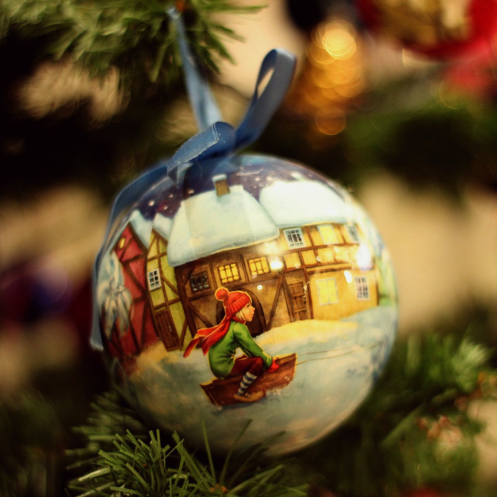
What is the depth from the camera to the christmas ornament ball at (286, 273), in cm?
39.1
